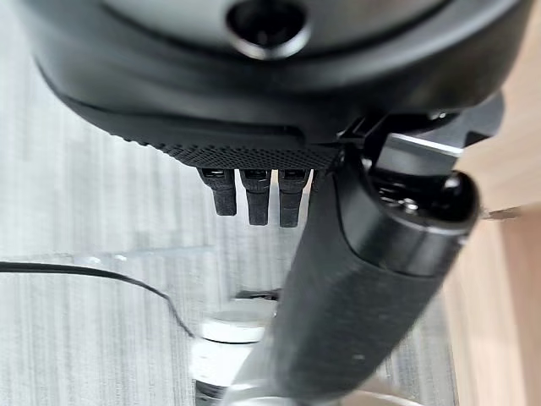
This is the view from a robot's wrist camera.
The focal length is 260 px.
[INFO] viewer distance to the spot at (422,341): 57 cm.
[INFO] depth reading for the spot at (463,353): 52 cm.
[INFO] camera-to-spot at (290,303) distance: 8 cm.
